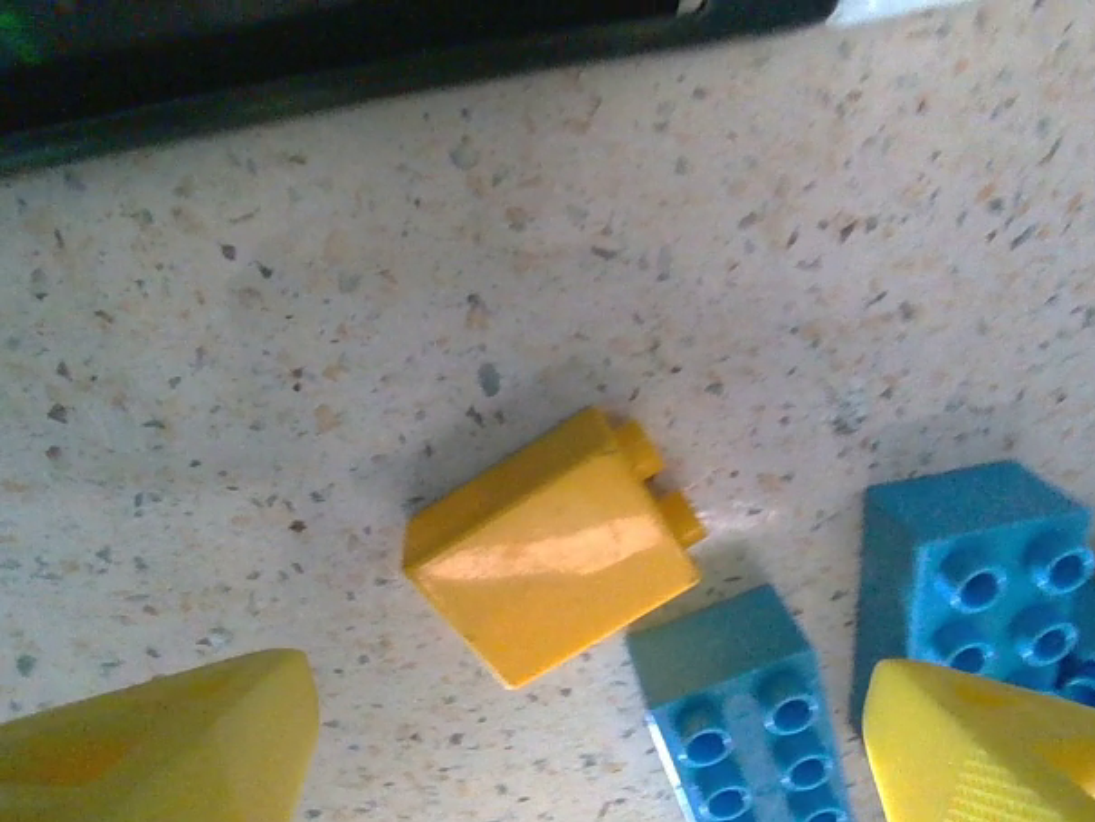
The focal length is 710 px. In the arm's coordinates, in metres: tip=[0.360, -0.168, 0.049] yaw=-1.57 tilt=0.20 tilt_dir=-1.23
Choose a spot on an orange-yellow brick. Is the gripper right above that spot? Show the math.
Orange-yellow brick: at (547, 545)
Spot straight below the gripper: (562, 591)
Error right in the image ≈ -0.003 m
Error up in the image ≈ 0.008 m
Image right, in the arm's axes = (cos(yaw), sin(yaw)) = (cos(-1.57), sin(-1.57)) = (0.001, -1.000)
Image up, in the arm's axes = (-sin(yaw), cos(yaw)) = (1.000, 0.001)
Move = error right · image right + error up · image up = -0.003 · (0.001, -1.000) + 0.008 · (1.000, 0.001) = (0.008, 0.003) m
Goal = tip + move = (0.360, -0.168) + (0.008, 0.003) = (0.368, -0.165) m
Length of the move = √(0.008² + 0.003²) = 0.009 m
Lined up (within 0.02 m)? 0.009 < 0.02, so yes
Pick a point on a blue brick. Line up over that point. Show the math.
Blue brick: at (759, 726)
Spot straight below the gripper: (562, 591)
Error right in the image ≈ 0.035 m
Error up in the image ≈ -0.032 m
Image right, in the arm's axes = (cos(yaw), sin(yaw)) = (cos(-1.57), sin(-1.57)) = (0.001, -1.000)
Image up, in the arm's axes = (-sin(yaw), cos(yaw)) = (1.000, 0.001)
Move = error right · image right + error up · image up = 0.035 · (0.001, -1.000) + (-0.032) · (1.000, 0.001) = (-0.032, -0.035) m
Goal = tip + move = (0.360, -0.168) + (-0.032, -0.035) = (0.328, -0.203) m
Length of the move = √((-0.032)² + (-0.035)²) = 0.047 m
Lined up before the move (within 0.02 m)? 0.047 ≥ 0.02, so no
